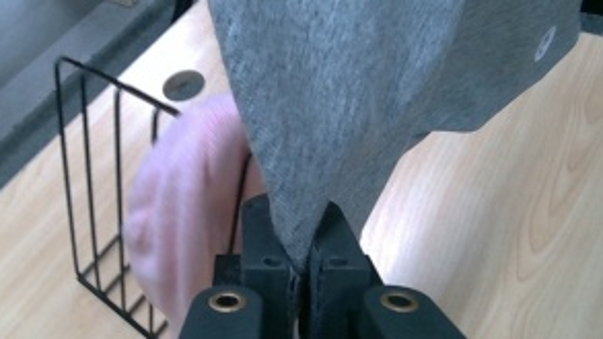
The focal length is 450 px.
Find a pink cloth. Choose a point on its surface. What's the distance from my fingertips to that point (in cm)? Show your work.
Where the fingertips would meet: pixel (279, 234), depth ≈ 11.4 cm
Pink cloth: pixel (190, 206), depth ≈ 20.3 cm
Ahead = object depth - fingertip depth = 20.3 - 11.4 = 8.9 cm
Right of the fingertips ≈ -3.3 cm
Down from the fingertips ≈ -0.7 cm
Straight-line distance = √(ahead² + right² + down²) = √(8.9² + (-3.3)² + (-0.7)²) = 9.5 cm
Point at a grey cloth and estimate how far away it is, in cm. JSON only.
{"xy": [361, 72], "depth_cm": 8.7}
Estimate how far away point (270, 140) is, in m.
0.082
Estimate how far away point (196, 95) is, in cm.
49.8
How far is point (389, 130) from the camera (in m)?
0.112
